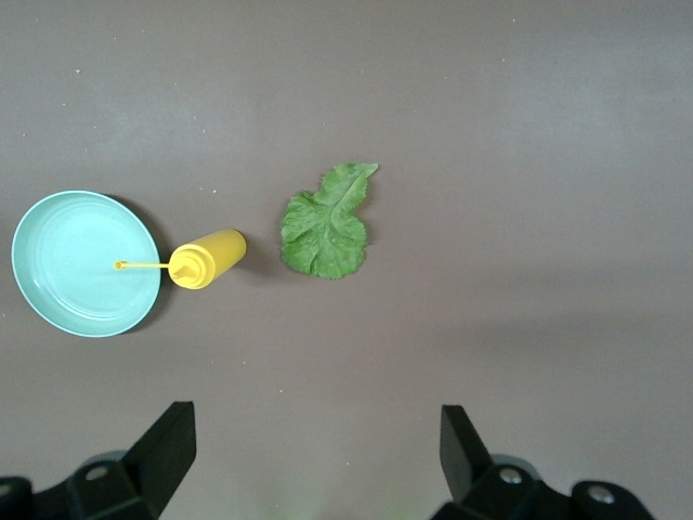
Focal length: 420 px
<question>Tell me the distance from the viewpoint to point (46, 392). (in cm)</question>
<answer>Around 61.6 centimetres.</answer>
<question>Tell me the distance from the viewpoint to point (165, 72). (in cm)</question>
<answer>Around 52.4 centimetres.</answer>
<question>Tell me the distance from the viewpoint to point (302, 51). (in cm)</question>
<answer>Around 51.6 centimetres.</answer>
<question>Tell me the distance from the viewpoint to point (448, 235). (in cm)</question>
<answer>Around 55.6 centimetres.</answer>
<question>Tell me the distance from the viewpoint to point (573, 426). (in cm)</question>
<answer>Around 60.3 centimetres.</answer>
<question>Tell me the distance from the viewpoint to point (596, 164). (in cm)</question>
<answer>Around 53.3 centimetres.</answer>
